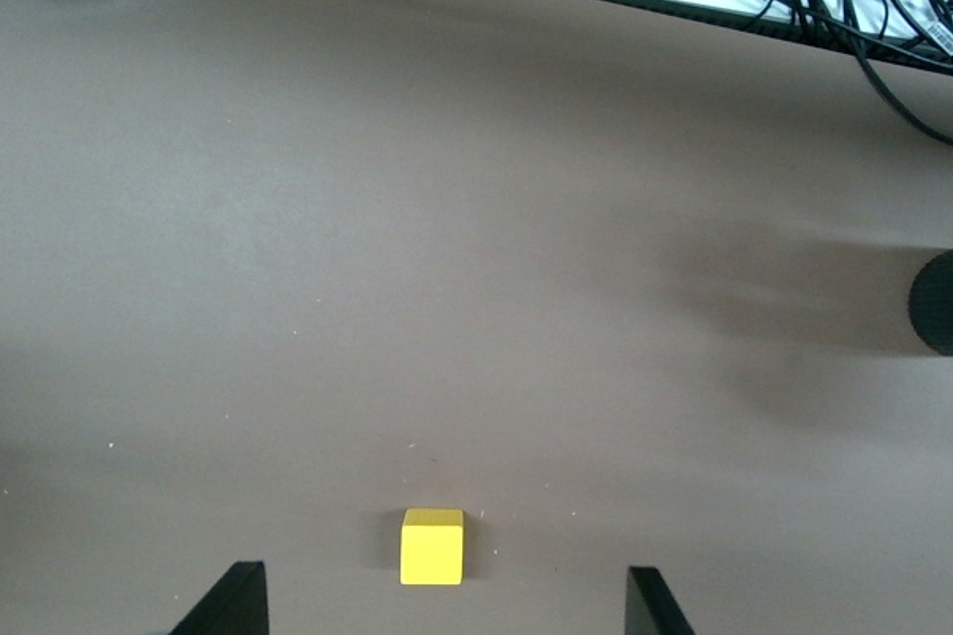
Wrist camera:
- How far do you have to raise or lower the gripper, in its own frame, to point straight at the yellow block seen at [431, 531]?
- down by 11.6 cm
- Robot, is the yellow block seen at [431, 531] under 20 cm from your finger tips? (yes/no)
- no
